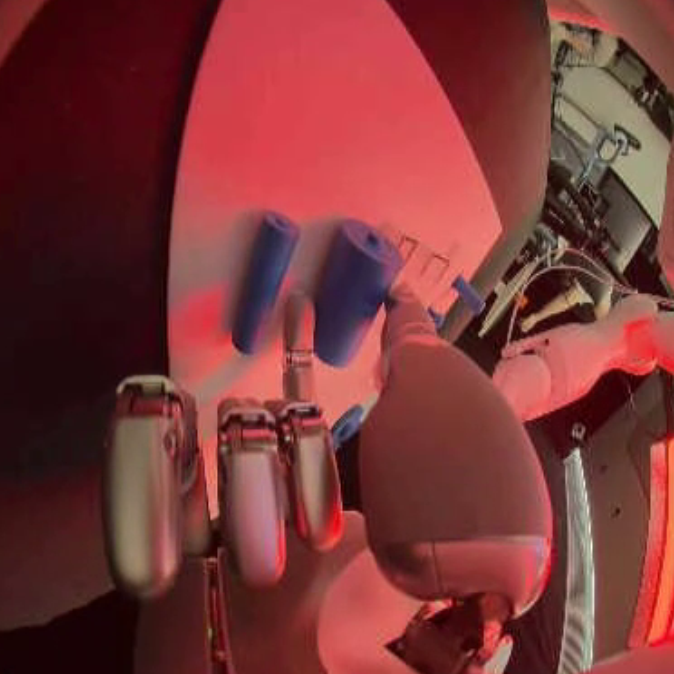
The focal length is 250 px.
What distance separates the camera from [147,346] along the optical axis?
0.278 feet

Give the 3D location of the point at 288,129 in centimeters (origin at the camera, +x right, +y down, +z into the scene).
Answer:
(-1.7, -5.8, 7.3)

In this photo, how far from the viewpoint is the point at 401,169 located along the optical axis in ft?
0.390

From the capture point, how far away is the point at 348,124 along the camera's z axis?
8.5cm

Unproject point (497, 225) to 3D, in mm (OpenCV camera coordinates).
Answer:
(216, -128, 281)

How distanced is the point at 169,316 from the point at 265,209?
5.0 centimetres

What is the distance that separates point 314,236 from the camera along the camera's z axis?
11.2 centimetres

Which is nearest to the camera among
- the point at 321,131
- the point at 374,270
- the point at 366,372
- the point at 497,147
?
the point at 321,131

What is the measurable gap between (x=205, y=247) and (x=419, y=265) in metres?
0.130

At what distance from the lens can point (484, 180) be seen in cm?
18.2

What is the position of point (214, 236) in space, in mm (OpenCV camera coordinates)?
(-44, -30, 80)

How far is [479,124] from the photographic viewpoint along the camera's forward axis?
0.129 meters

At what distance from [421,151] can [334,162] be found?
0.059 m

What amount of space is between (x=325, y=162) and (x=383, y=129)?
0.103 ft

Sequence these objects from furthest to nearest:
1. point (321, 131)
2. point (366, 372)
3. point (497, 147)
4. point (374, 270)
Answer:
point (366, 372), point (497, 147), point (374, 270), point (321, 131)

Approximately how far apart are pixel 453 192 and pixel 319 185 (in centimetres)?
12.3

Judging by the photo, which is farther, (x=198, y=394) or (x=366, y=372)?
(x=366, y=372)

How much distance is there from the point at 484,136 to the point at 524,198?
24.9cm

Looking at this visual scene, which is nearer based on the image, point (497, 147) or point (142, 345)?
point (142, 345)

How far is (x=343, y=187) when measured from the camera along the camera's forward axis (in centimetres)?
10.5

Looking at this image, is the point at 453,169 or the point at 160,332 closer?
the point at 160,332

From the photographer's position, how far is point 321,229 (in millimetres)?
112

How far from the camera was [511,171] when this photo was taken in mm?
207
